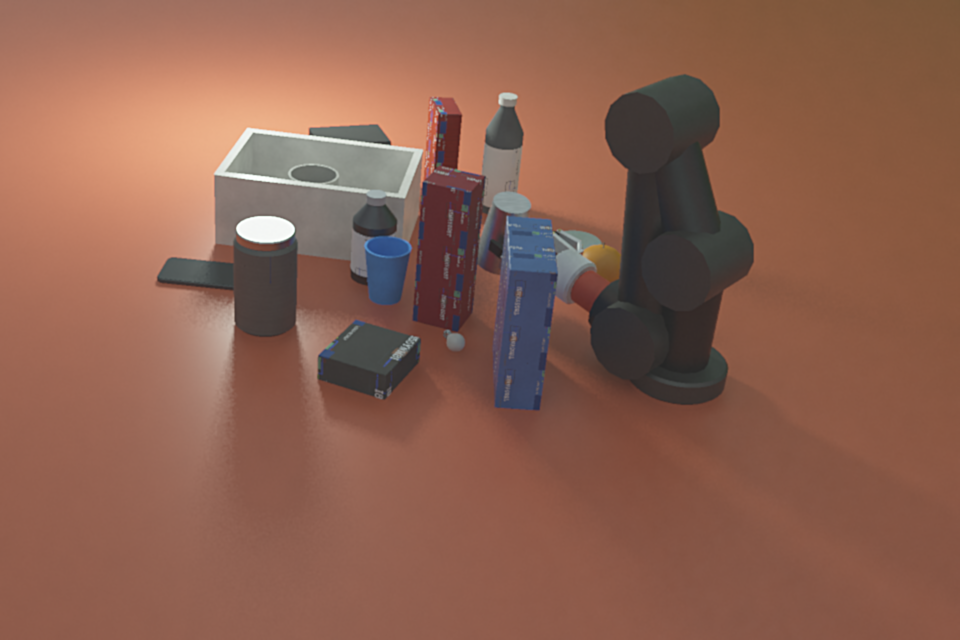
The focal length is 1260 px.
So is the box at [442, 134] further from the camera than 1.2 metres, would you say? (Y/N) Y.
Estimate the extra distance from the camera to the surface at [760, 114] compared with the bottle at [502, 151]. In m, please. 0.64 metres.
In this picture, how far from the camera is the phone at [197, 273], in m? 1.91 metres.
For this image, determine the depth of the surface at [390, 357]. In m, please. 1.69 metres.
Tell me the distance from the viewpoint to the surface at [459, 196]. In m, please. 1.74 metres.
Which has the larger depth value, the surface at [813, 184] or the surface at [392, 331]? The surface at [813, 184].
